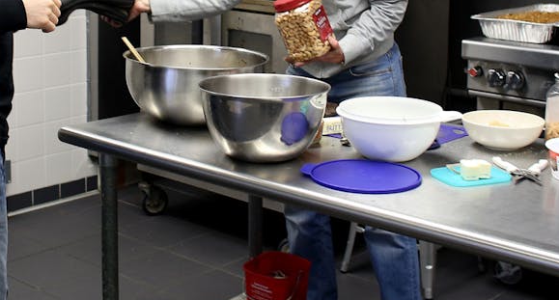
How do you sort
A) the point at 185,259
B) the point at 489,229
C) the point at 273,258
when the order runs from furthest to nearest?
the point at 185,259 → the point at 273,258 → the point at 489,229

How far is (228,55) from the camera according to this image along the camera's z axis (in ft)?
9.85

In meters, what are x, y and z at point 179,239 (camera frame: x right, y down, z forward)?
(-0.44, 0.40, 4.68)

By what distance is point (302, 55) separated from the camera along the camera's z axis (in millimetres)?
2890

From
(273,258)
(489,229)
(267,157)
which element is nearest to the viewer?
(489,229)

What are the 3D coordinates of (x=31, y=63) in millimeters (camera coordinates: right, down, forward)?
(-1186, -414, 4965)

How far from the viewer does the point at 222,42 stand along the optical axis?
15.5ft

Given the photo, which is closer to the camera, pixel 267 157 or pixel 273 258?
pixel 267 157

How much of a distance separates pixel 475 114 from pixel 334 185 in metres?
0.59

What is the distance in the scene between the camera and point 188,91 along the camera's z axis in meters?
2.67

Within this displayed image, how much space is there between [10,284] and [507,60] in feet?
6.81

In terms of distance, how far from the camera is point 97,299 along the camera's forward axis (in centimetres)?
400

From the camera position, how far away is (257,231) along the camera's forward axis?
3482 millimetres

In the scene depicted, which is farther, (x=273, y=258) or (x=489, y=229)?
(x=273, y=258)

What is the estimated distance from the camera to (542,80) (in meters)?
3.99

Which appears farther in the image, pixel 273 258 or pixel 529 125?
pixel 273 258

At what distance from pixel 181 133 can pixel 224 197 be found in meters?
2.45

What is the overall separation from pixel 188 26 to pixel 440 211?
293 cm

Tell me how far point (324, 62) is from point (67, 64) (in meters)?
2.27

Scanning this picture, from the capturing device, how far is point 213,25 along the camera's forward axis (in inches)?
185

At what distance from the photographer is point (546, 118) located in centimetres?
259

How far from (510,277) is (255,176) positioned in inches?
86.6

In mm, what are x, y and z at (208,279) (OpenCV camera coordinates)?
(-286, 514, 4240)
